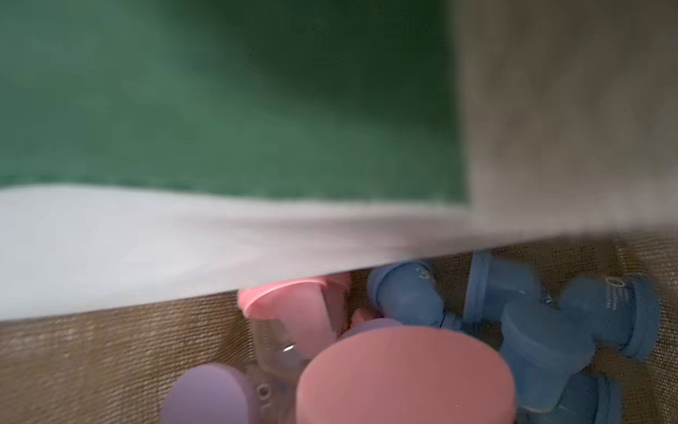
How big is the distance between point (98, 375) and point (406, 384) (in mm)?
139

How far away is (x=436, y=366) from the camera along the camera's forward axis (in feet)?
0.24

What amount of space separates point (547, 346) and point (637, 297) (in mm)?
69

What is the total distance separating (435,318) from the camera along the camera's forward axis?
7.50 inches

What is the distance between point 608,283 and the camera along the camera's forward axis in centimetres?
17.2

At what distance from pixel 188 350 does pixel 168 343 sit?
0.55 inches

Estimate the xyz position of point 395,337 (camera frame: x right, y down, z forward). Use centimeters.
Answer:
(1.3, 2.7, 8.3)

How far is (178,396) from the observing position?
166 mm

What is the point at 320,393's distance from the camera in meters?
0.07

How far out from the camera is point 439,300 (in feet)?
0.65

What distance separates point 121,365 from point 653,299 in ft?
0.80

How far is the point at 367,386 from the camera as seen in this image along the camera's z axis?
70mm

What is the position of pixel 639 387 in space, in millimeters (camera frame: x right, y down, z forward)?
(167, 92, 176)

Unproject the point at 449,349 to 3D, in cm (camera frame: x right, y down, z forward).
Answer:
(2.5, 2.8, 7.8)

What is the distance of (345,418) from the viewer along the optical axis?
0.06m

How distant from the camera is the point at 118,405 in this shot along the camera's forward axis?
166 mm
